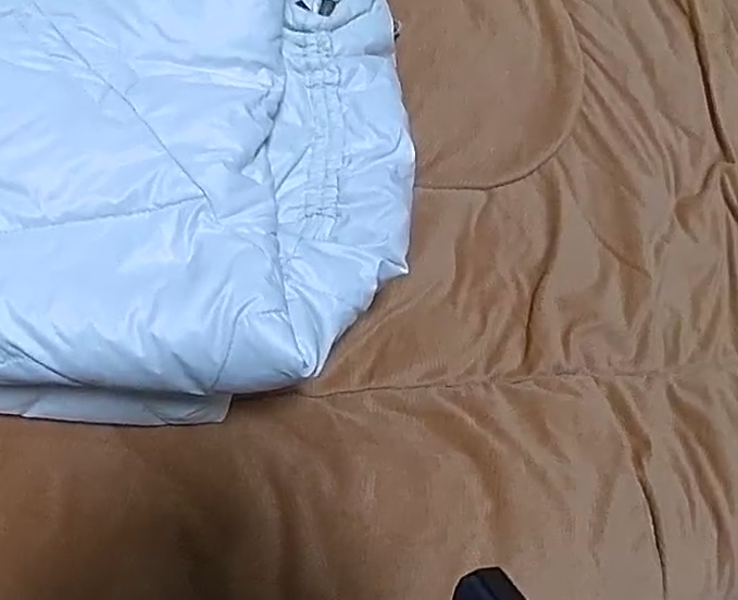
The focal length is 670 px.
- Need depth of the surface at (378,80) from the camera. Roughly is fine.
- 405 mm.
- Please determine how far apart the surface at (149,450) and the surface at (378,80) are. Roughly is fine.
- 264 mm.
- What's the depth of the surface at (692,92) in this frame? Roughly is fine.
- 596 mm.
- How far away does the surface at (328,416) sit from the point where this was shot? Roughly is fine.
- 401 mm.
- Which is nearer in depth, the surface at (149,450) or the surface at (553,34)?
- The surface at (149,450).
